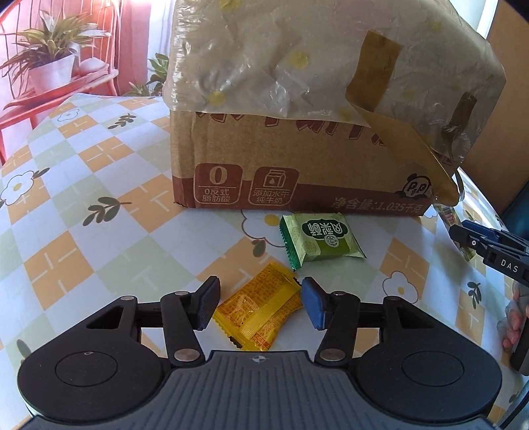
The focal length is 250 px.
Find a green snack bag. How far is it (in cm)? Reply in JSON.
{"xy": [311, 236], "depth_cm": 20.0}
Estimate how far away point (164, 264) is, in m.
0.171
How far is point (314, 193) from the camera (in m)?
0.207
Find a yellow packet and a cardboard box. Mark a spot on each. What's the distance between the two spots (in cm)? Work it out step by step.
Yellow packet: at (252, 317), depth ≈ 15.1 cm
Cardboard box: at (228, 161), depth ≈ 17.0 cm
Difference in the image plane ≈ 10.4 cm
Depth difference = 17.0 − 15.1 = 1.9 cm
Straight-line distance = √(difference in the image plane² + depth difference²) = √(10.4² + 1.9²) = 10.6 cm
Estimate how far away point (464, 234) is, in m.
0.204
